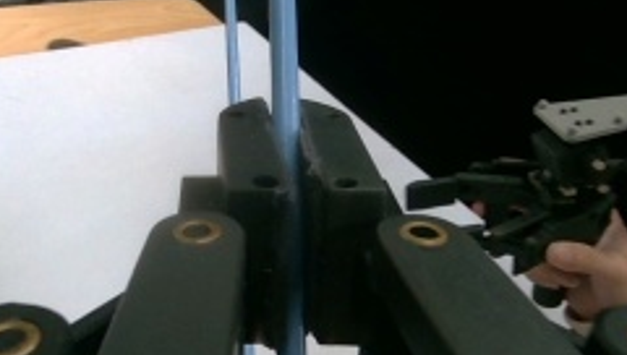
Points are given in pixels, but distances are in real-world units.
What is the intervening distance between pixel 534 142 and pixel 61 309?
348 mm

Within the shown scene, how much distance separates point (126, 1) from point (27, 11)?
0.141m

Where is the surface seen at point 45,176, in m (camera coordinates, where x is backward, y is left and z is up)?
(-0.382, 0.190, 0.001)

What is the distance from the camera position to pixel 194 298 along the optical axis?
6.4 centimetres

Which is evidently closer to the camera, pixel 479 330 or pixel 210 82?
pixel 479 330

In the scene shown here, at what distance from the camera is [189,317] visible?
6.1 centimetres

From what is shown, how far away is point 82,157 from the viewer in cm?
41.4

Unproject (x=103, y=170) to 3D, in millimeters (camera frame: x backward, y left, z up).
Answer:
(-415, 160, 5)

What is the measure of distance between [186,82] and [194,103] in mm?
32

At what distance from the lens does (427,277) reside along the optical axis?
0.072 meters

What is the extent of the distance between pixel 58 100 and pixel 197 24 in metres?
0.303

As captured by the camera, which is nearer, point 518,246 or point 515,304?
point 515,304

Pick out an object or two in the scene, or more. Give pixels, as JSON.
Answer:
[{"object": "wire", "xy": [283, 43]}]

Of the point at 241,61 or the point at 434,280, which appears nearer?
the point at 434,280

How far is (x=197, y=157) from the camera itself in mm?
483

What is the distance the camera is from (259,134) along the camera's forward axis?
0.344ft

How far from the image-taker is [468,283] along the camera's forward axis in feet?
0.235

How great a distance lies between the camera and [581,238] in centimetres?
41.1
